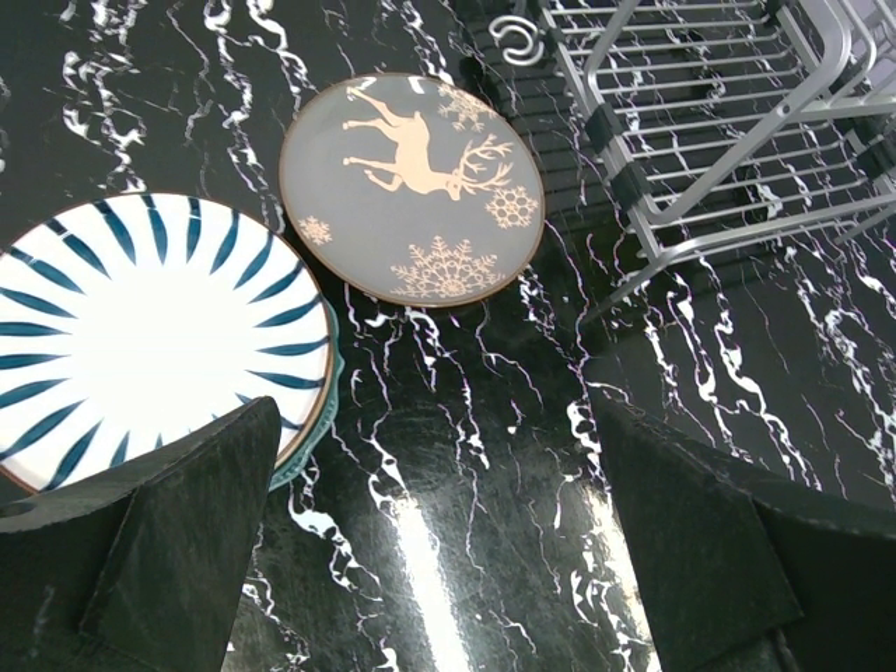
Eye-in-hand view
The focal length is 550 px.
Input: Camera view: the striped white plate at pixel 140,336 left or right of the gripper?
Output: My answer: left.
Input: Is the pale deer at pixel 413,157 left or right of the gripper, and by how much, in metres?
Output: About 0.031 m to the left, I think.
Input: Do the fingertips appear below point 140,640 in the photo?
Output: No.
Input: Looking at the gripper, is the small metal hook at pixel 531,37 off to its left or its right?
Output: I'd say right.
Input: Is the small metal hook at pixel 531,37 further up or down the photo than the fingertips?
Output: In the photo, the small metal hook at pixel 531,37 appears further up.
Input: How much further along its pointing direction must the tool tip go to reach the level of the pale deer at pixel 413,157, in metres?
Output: Around 0.329 m to go.
